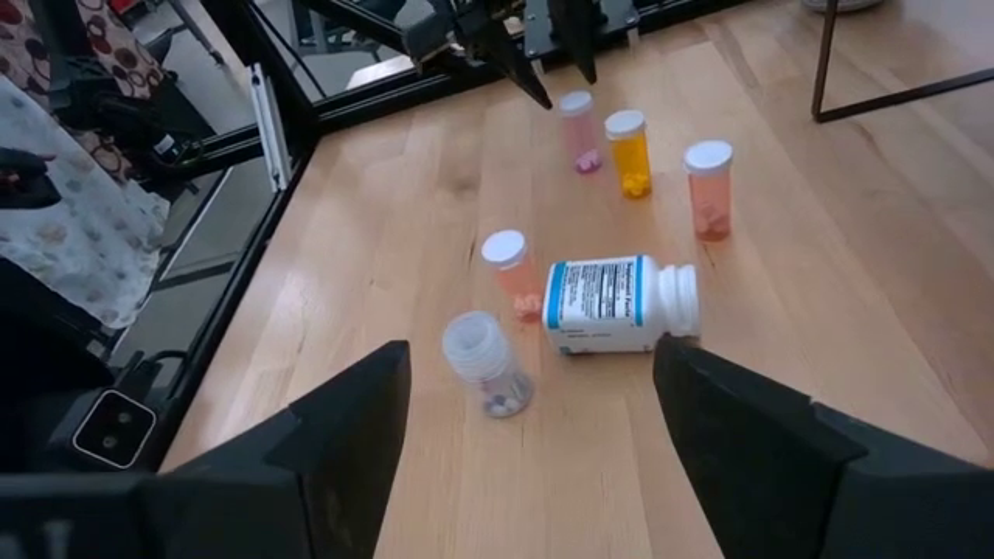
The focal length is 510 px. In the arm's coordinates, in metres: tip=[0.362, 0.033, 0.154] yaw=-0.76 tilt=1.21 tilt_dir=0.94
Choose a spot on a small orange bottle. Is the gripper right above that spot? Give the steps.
Small orange bottle: pixel (709, 154)
Going straight down, the gripper lands: below the picture
Offset right in the picture ≈ 0.089 m
Offset up in the picture ≈ 0.196 m
Picture right, in the arm's axes = (cos(yaw), sin(yaw)) = (cos(-0.76), sin(-0.76)) = (0.725, -0.689)
Picture up, in the arm's axes = (-sin(yaw), cos(yaw)) = (0.689, 0.725)
Move = offset right × picture right + offset up × picture up = 0.089 × (0.725, -0.689) + 0.196 × (0.689, 0.725) = (0.200, 0.081) m
Target = tip + move = (0.362, 0.033) + (0.200, 0.081) = (0.562, 0.114) m
Distance to move = √(0.200² + 0.081²) = 0.216 m
Lined up (within 0.02 m)? 0.216 ≥ 0.02, so no
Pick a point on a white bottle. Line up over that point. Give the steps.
White bottle: pixel (618, 302)
Going straight down, the gripper lands: below the picture
Offset right in the picture ≈ 0.019 m
Offset up in the picture ≈ 0.124 m
Picture right, in the arm's axes = (cos(yaw), sin(yaw)) = (cos(-0.76), sin(-0.76)) = (0.725, -0.689)
Picture up, in the arm's axes = (-sin(yaw), cos(yaw)) = (0.689, 0.725)
Move = offset right × picture right + offset up × picture up = 0.019 × (0.725, -0.689) + 0.124 × (0.689, 0.725) = (0.099, 0.077) m
Target = tip + move = (0.362, 0.033) + (0.099, 0.077) = (0.461, 0.110) m
Distance to move = √(0.099² + 0.077²) = 0.125 m
Lined up to begin with (within 0.02 m)? 0.125 ≥ 0.02, so no
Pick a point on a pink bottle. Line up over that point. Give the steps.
Pink bottle: pixel (581, 129)
Going straight down, the gripper lands: below the picture
Offset right in the picture ≈ 0.024 m
Offset up in the picture ≈ 0.301 m
Picture right, in the arm's axes = (cos(yaw), sin(yaw)) = (cos(-0.76), sin(-0.76)) = (0.725, -0.689)
Picture up, in the arm's axes = (-sin(yaw), cos(yaw)) = (0.689, 0.725)
Move = offset right × picture right + offset up × picture up = 0.024 × (0.725, -0.689) + 0.301 × (0.689, 0.725) = (0.225, 0.202) m
Target = tip + move = (0.362, 0.033) + (0.225, 0.202) = (0.587, 0.235) m
Distance to move = √(0.225² + 0.202²) = 0.302 m
Lined up to begin with (within 0.02 m)? 0.302 ≥ 0.02, so no
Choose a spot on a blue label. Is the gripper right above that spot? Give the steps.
Blue label: pixel (561, 266)
Going straight down, the gripper lands: below the picture
Offset right in the picture ≈ -0.009 m
Offset up in the picture ≈ 0.161 m
Picture right, in the arm's axes = (cos(yaw), sin(yaw)) = (cos(-0.76), sin(-0.76)) = (0.725, -0.689)
Picture up, in the arm's axes = (-sin(yaw), cos(yaw)) = (0.689, 0.725)
Move = offset right × picture right + offset up × picture up = -0.009 × (0.725, -0.689) + 0.161 × (0.689, 0.725) = (0.104, 0.123) m
Target = tip + move = (0.362, 0.033) + (0.104, 0.123) = (0.466, 0.156) m
Distance to move = √(0.104² + 0.123²) = 0.161 m
Lined up (within 0.02 m)? 0.161 ≥ 0.02, so no
